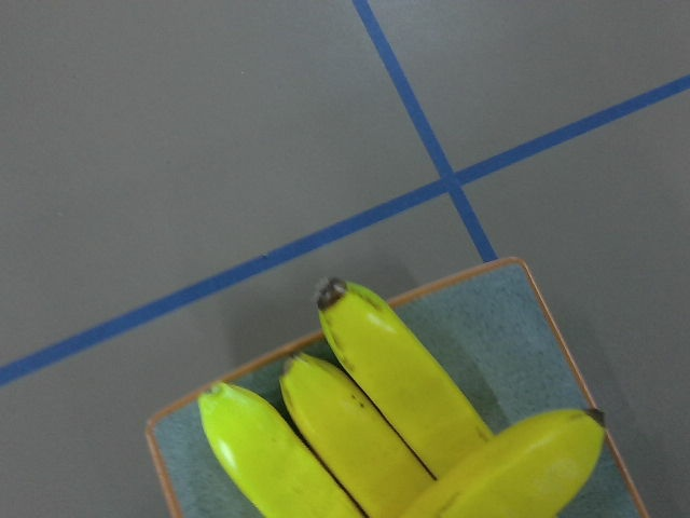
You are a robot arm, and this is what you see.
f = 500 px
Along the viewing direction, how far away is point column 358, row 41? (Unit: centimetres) 34.9
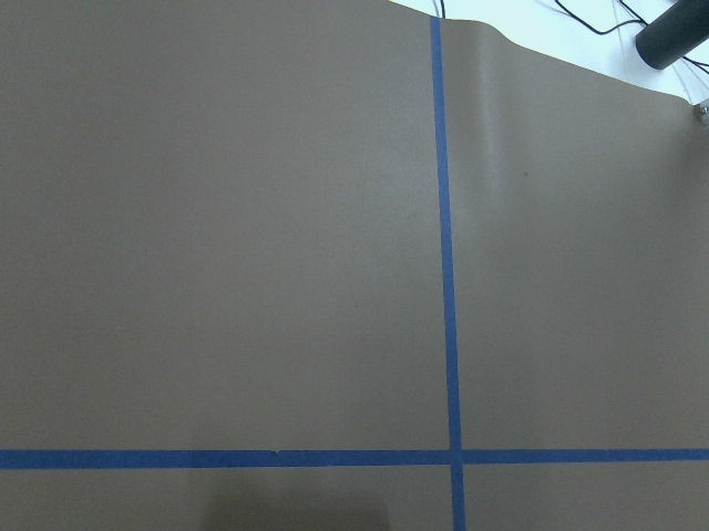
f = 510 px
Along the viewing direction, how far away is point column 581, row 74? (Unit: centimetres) 55.0
